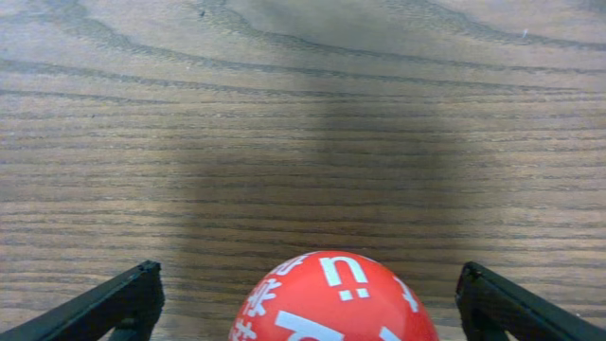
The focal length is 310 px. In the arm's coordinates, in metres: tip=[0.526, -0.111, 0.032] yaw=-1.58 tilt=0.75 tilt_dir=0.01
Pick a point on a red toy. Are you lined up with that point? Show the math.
Red toy: at (331, 296)
Spot straight below the gripper: (302, 280)
Error right in the image ≈ 0.008 m
Error up in the image ≈ -0.003 m
Image right, in the arm's axes = (cos(yaw), sin(yaw)) = (cos(-1.58), sin(-1.58)) = (-0.009, -1.000)
Image up, in the arm's axes = (-sin(yaw), cos(yaw)) = (1.000, -0.009)
Move = error right × image right + error up × image up = 0.008 × (-0.009, -1.000) + (-0.003) × (1.000, -0.009) = (-0.003, -0.008) m
New position = tip + move = (0.526, -0.111) + (-0.003, -0.008) = (0.523, -0.119) m
Distance to move = √((-0.003)² + (-0.008)²) = 0.009 m
Lined up (within 0.02 m)? 0.009 < 0.02, so yes
